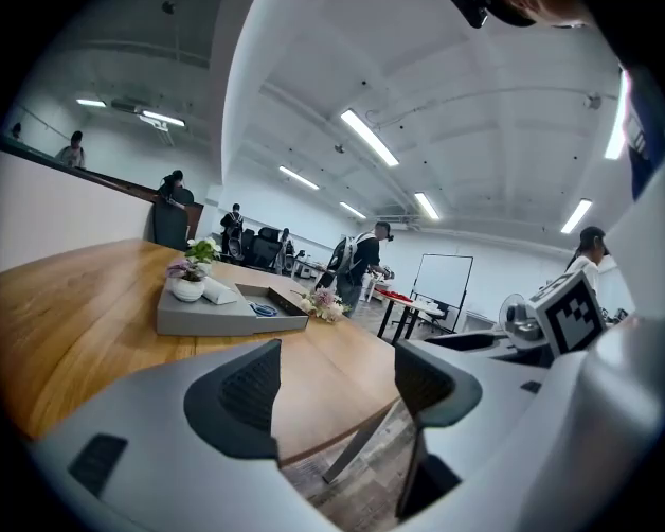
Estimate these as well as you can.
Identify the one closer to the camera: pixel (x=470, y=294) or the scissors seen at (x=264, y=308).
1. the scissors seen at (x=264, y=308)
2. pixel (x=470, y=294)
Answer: 1.
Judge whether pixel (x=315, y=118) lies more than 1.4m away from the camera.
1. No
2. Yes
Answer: 2.
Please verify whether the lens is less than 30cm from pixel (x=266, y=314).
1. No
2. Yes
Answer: 1.
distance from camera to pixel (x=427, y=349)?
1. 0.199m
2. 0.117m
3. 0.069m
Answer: 3.
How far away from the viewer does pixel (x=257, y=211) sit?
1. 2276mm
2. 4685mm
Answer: 2.
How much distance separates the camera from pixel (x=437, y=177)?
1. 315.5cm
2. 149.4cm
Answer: 1.
